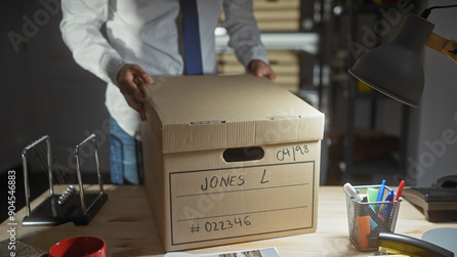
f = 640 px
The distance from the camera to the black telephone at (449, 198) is 4.6 feet.
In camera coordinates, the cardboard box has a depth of 4.5 feet.
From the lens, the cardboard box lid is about 4.1 feet away.
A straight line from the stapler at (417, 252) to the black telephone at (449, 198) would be 0.8 feet long.
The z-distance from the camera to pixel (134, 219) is 4.6 feet.
